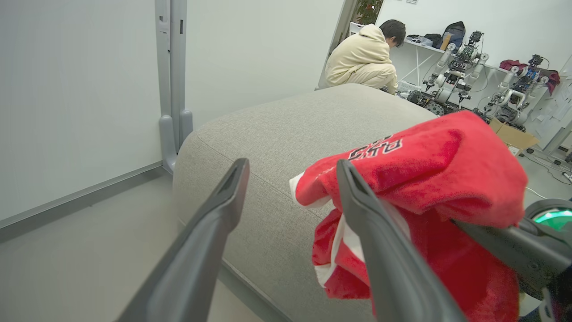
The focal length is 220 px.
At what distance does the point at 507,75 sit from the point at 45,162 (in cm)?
357.6

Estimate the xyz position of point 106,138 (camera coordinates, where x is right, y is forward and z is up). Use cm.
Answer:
(-46.0, 53.8, 3.8)

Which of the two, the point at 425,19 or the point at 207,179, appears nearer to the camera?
the point at 207,179

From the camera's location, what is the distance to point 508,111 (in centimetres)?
226.8

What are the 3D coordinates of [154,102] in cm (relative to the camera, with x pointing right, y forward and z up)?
(-37.2, 60.2, 14.2)

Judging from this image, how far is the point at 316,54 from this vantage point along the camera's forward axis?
1.20 meters

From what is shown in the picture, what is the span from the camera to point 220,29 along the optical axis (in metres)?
0.67

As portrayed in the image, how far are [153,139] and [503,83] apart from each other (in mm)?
3347

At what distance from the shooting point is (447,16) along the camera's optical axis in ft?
9.70

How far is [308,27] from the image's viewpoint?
102.6 cm

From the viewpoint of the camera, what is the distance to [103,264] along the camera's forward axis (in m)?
0.48

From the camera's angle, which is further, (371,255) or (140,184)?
(140,184)

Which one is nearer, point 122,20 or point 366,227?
point 366,227

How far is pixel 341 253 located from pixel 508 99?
128.68 inches

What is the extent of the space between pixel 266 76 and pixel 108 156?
25.40 inches

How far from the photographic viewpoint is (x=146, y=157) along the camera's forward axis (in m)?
0.66

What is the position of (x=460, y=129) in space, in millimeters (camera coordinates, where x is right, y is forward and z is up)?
(84, 103, 11)

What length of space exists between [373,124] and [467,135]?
0.54 metres

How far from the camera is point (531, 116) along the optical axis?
219.4cm

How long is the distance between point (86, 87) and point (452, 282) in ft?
2.19

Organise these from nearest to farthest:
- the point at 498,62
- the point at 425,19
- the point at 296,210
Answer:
the point at 296,210 < the point at 498,62 < the point at 425,19

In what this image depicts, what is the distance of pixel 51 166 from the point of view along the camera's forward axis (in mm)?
462

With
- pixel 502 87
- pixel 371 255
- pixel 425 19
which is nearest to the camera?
pixel 371 255
